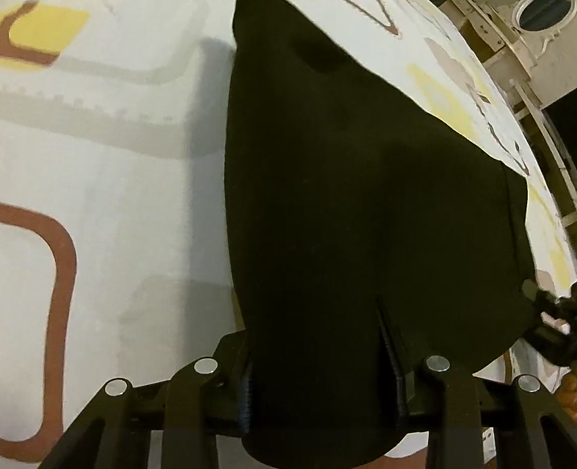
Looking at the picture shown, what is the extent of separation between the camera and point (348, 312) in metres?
0.089

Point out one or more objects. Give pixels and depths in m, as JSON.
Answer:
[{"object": "bed", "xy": [115, 172], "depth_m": 0.123}]

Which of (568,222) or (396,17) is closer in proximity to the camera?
(396,17)

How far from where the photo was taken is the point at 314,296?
8.8cm

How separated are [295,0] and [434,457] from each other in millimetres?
399

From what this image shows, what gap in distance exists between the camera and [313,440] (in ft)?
0.244

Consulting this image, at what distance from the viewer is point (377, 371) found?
0.086 meters

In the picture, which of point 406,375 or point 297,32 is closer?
point 406,375

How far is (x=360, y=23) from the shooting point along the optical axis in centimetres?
36.4

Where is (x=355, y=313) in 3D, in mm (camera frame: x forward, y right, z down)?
(90, 20, 24)

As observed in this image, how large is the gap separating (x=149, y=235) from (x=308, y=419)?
9.3 cm

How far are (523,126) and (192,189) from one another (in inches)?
89.80

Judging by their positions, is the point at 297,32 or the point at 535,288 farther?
the point at 535,288

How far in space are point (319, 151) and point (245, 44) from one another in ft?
0.252

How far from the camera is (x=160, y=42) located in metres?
0.164

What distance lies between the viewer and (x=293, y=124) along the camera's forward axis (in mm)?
109

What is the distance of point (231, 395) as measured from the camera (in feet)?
0.232

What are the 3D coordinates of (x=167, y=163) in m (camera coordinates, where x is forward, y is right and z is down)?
(0.139, -0.059, -0.033)
